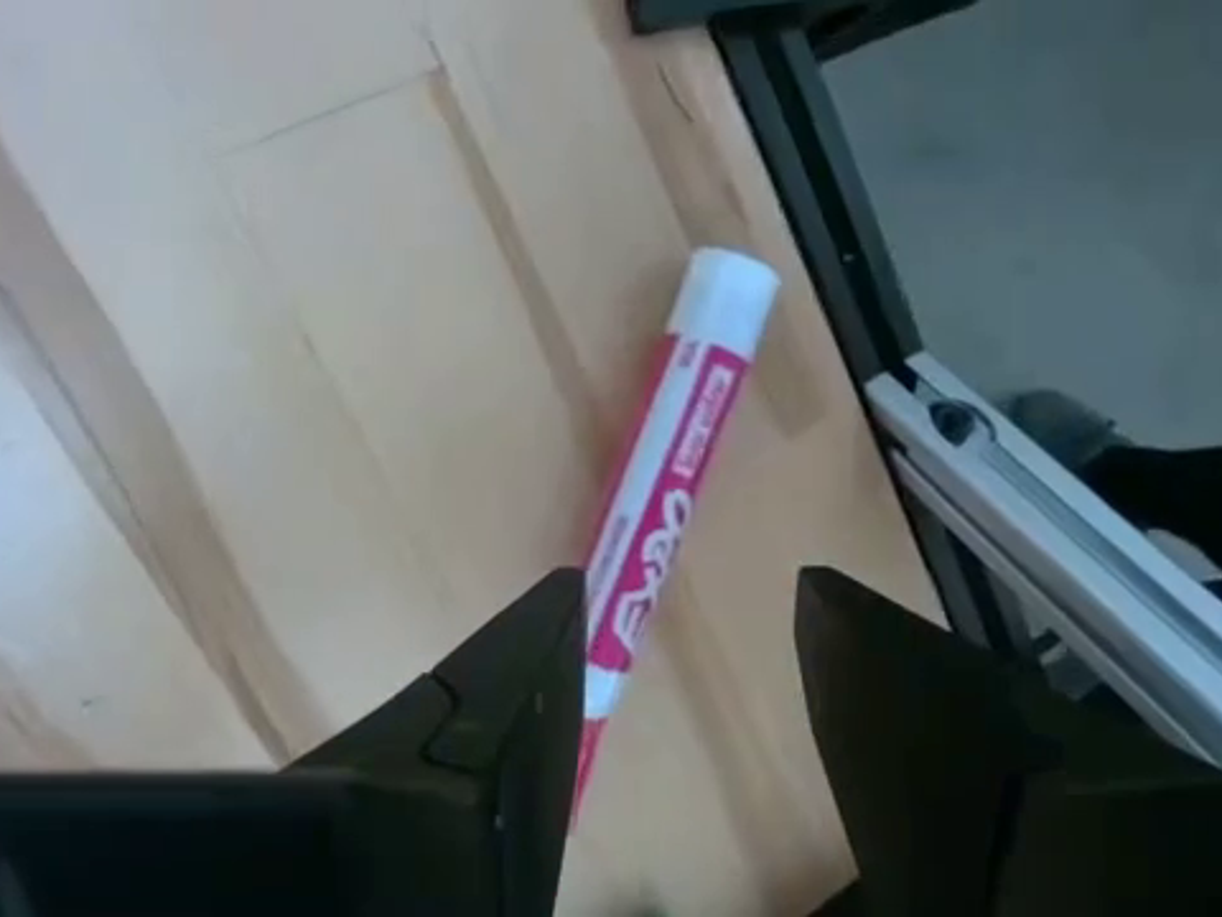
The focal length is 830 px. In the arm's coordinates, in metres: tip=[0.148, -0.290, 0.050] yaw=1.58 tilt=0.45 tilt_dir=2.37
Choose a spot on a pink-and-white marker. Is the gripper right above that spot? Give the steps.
Pink-and-white marker: pixel (663, 520)
Going straight down, the gripper lands at: (600, 562)
Offset right in the image ≈ 0.012 m
Offset up in the image ≈ 0.008 m
Image right, in the arm's axes = (cos(yaw), sin(yaw)) = (cos(1.58), sin(1.58)) = (-0.009, 1.000)
Image up, in the arm's axes = (-sin(yaw), cos(yaw)) = (-1.000, -0.009)
Move = offset right * image right + offset up * image up = 0.012 * (-0.009, 1.000) + 0.008 * (-1.000, -0.009) = (-0.008, 0.012) m
Goal = tip + move = (0.148, -0.290) + (-0.008, 0.012) = (0.140, -0.278) m
Distance to move = sqrt((-0.008)^2 + 0.012^2) = 0.014 m
Lined up (within 0.02 m)? 0.014 < 0.02, so yes
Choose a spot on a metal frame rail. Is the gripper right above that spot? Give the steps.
Metal frame rail: pixel (1078, 574)
Going straight down, the gripper lands at: (600, 562)
Offset right in the image ≈ 0.090 m
Offset up in the image ≈ -0.004 m
Image right, in the arm's axes = (cos(yaw), sin(yaw)) = (cos(1.58), sin(1.58)) = (-0.009, 1.000)
Image up, in the arm's axes = (-sin(yaw), cos(yaw)) = (-1.000, -0.009)
Move = offset right * image right + offset up * image up = 0.090 * (-0.009, 1.000) + (-0.004) * (-1.000, -0.009) = (0.003, 0.090) m
Goal = tip + move = (0.148, -0.290) + (0.003, 0.090) = (0.151, -0.200) m
Distance to move = sqrt(0.003^2 + 0.090^2) = 0.090 m
Lined up (within 0.02 m)? 0.090 >= 0.02, so no
